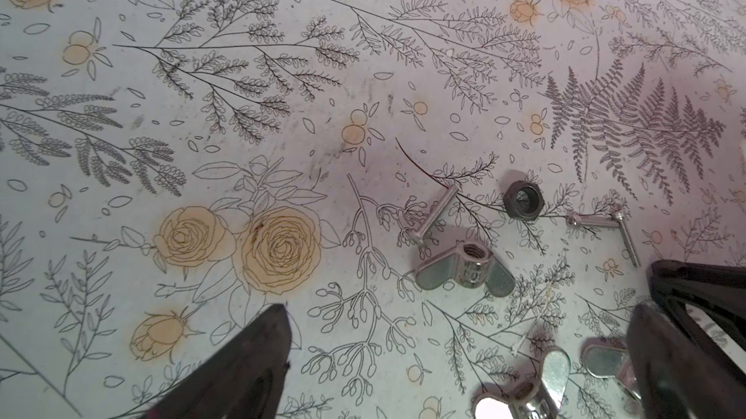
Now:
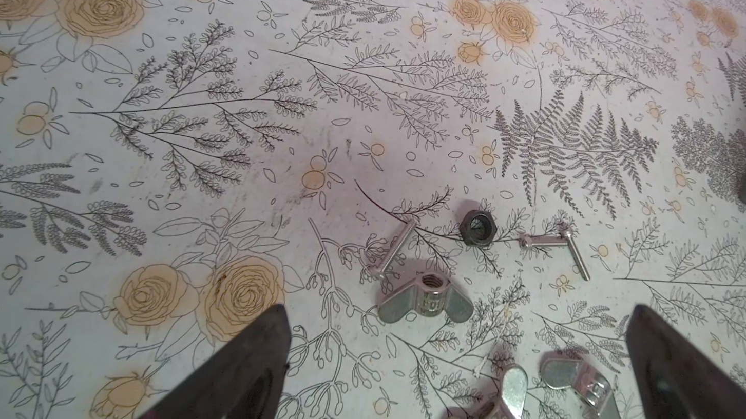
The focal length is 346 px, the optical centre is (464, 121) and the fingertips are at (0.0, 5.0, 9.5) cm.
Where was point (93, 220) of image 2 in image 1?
[135, 156]
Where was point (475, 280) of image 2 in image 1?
[517, 255]
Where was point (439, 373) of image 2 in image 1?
[475, 346]
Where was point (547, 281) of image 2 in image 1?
[594, 263]
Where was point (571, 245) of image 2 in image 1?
[622, 228]
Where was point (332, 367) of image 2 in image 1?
[366, 329]
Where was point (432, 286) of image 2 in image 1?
[474, 257]
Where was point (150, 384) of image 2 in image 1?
[188, 325]
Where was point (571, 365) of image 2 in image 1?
[615, 355]
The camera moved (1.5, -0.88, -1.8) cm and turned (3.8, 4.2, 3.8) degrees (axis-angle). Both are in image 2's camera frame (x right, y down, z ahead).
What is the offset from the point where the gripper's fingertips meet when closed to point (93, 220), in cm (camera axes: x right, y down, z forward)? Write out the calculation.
In image 1: (135, 156)
Lens distortion: small, but non-square pixels can throw off triangulation
Depth ≈ 17.4 cm
Right of the camera ≈ -18.7 cm
Down from the camera ≈ 4.6 cm
From the fingertips = (right, down, depth) - fingertips = (-18.7, 4.6, 17.4) - (0.0, 5.0, 9.5) = (-18.7, -0.4, 7.9) cm
Between the fingers? no
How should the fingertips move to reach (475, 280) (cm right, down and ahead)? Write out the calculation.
In image 1: (517, 255)
Lens distortion: small
With the camera's turn undone = (517, 255) rotated by (-3.8, -4.2, -3.8) degrees = (502, 278)
Shift in x = 502 - 475 = 27 px
Pixels from centre = 502 - 464 = 38 px
Depth = (focal length * move right - pixels from centre * move ahead) / shift = (346 * 1.5 - 38 * (-1.8)) / 27 = (519 - (-68.4)) / 27 = 587.4 / 27 = 21.8 cm
Right of the camera ≈ 0.7 cm
Down from the camera ≈ 9.3 cm
From the fingertips = (right, down, depth) - fingertips = (0.7, 9.3, 21.8) - (0.0, 5.0, 9.5) = (0.7, 4.3, 12.3) cm
Between the fingers? no
